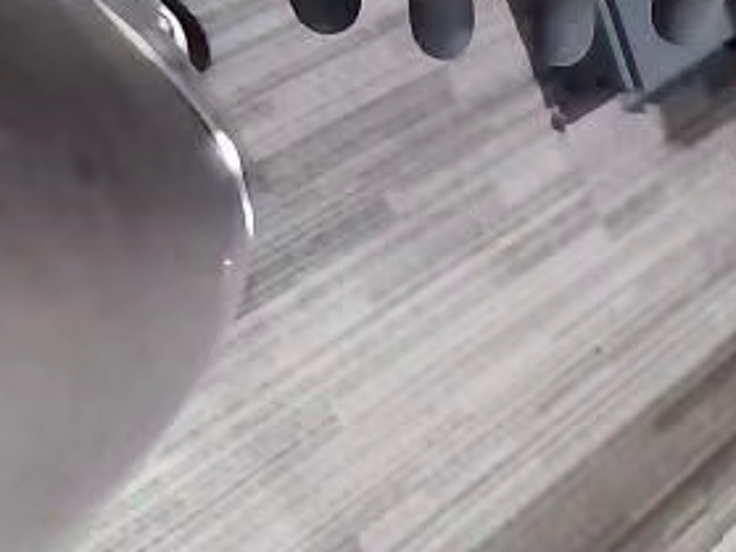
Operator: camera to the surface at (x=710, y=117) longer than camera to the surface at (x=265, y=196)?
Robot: yes
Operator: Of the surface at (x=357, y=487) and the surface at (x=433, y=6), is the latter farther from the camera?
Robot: no
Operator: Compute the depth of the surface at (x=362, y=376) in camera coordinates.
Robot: around 66.3 centimeters
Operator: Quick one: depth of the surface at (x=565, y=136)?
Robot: around 68.8 centimeters
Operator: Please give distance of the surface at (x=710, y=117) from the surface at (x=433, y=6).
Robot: around 66.7 centimeters
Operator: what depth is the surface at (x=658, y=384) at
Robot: around 76.7 centimeters
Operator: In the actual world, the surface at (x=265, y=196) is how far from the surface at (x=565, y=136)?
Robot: around 26.5 centimeters
